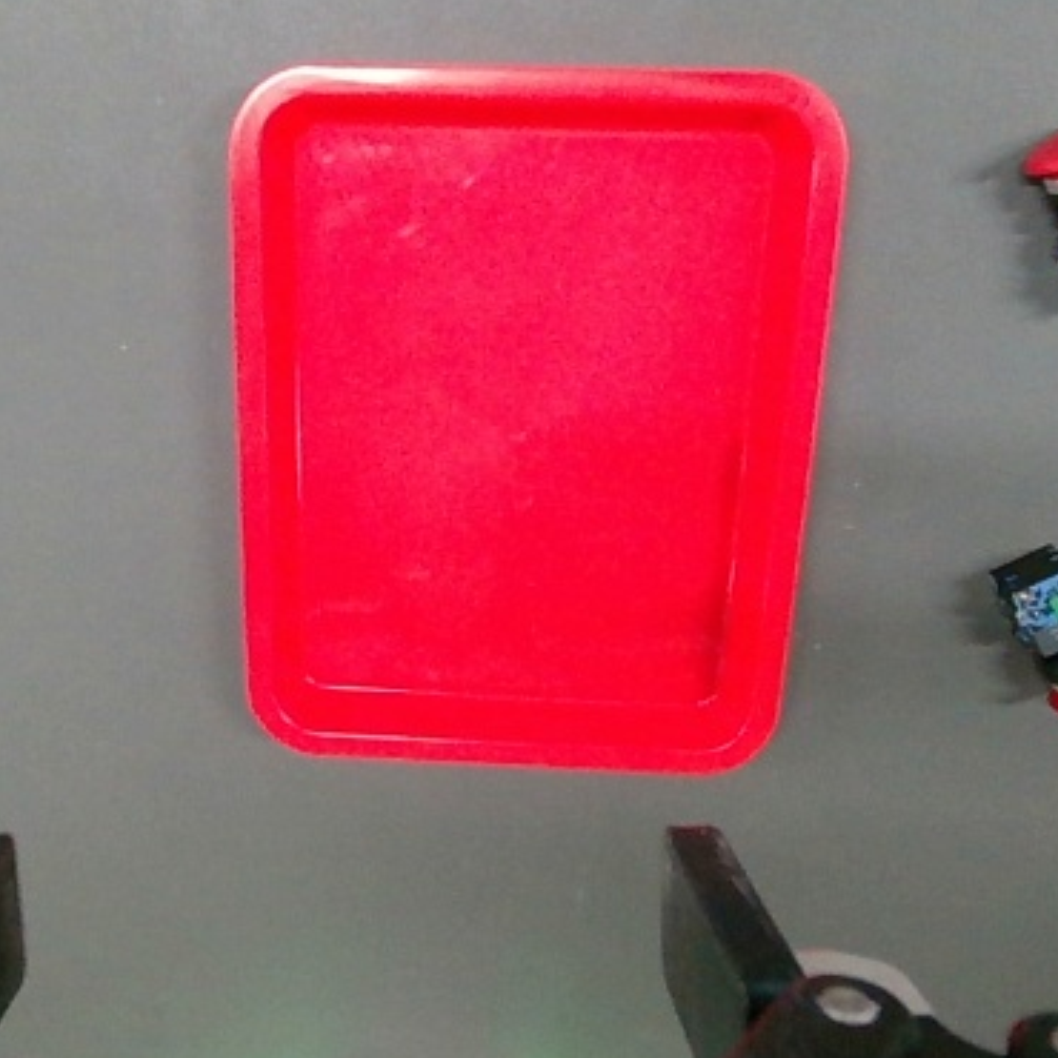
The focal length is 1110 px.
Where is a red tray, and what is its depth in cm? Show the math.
Pixel: (536, 287)
Edges: (537, 70), (537, 762)
Size in pixels = 762 − 70 = 692 px
Physical size ≈ 33.2 cm
Depth = focal length × physical size / size in pixels = 1110 × 33.2 / 692 = 53.3 cm
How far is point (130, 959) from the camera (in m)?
0.647
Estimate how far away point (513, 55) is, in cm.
48.5
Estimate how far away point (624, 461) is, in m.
0.537
